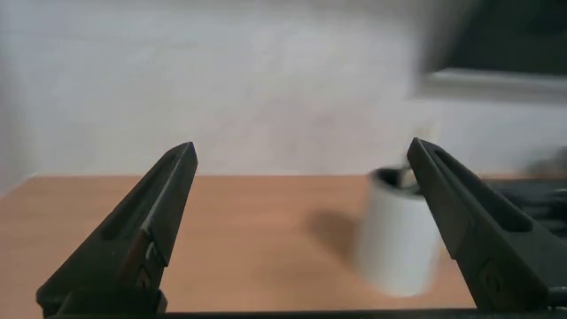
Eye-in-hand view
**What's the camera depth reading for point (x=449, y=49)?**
It's roughly 882 millimeters from the lens.

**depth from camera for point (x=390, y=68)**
Depth: 962 millimeters.

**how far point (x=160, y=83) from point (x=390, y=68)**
roughly 732 millimeters

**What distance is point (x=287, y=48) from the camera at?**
It's roughly 871 millimeters from the lens.

